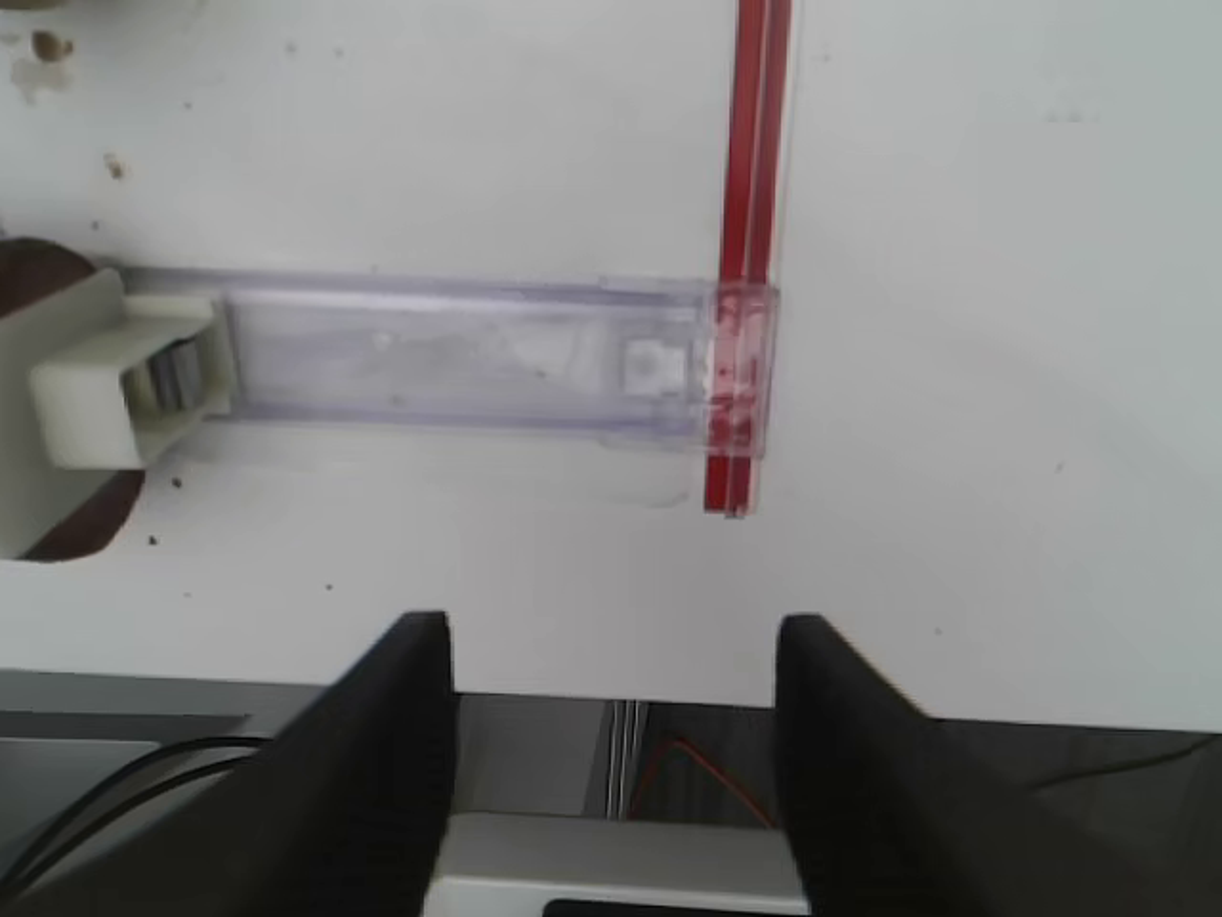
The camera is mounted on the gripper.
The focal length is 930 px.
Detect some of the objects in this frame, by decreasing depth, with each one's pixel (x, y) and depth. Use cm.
- white plastic part: [487, 866]; 23.3 cm
- clear plastic case: [671, 365]; 20.2 cm
- brown round object: [46, 46]; 18.2 cm
- brown round object: [31, 270]; 16.7 cm
- white plastic part: [86, 421]; 16.4 cm

